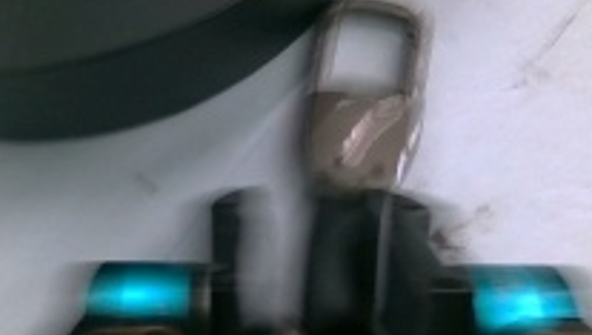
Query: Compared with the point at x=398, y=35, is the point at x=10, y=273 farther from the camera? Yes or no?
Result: no
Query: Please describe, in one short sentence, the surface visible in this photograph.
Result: The surface is pale, whitish-grey and marked with a few faint brownish smudges.
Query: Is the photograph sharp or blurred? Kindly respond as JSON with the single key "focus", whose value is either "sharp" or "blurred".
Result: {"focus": "blurred"}
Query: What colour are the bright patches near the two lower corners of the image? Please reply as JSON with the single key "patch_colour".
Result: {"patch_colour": "cyan"}
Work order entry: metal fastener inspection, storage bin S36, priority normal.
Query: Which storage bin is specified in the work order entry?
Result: Bin S36
